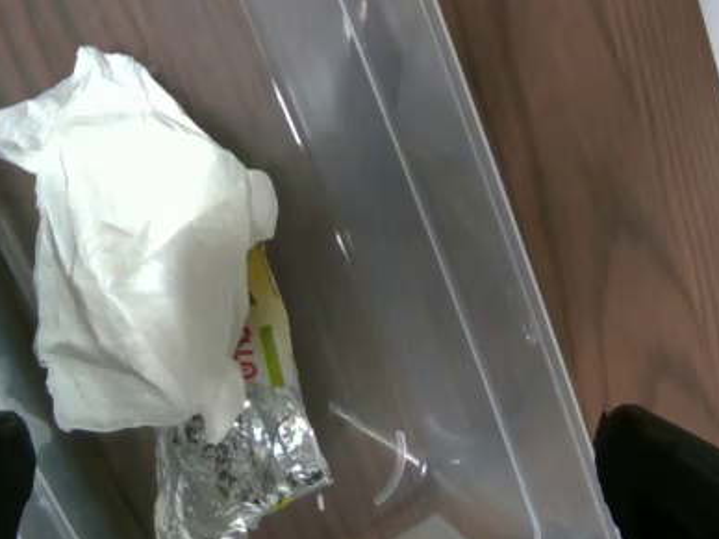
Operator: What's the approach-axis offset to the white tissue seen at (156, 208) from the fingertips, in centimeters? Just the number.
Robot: 9.8
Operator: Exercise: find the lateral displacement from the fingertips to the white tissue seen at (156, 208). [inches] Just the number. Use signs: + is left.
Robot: +1.9
